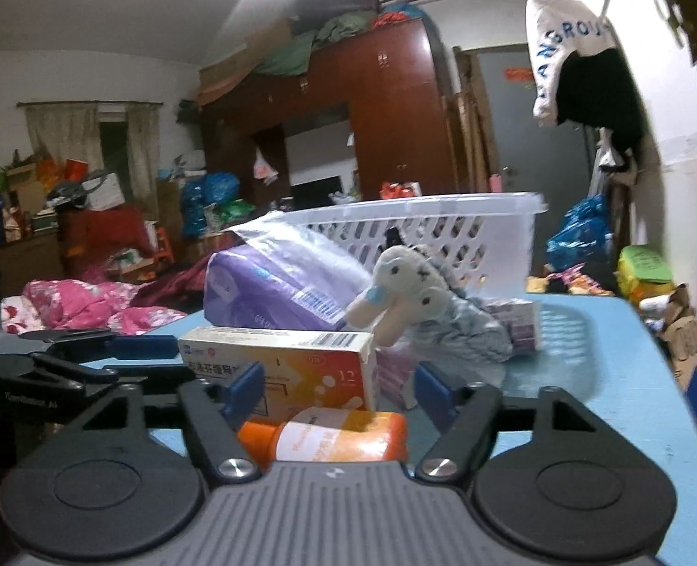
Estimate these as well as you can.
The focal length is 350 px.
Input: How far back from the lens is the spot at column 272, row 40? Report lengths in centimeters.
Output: 275.4
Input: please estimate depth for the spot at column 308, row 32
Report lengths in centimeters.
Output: 256.7
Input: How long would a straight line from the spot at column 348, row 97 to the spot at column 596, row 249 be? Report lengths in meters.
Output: 2.203
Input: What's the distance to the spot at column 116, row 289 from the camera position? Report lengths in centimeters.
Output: 141.1
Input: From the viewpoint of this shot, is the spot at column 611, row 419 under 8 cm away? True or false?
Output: false
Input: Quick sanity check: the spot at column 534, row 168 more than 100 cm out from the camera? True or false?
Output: true
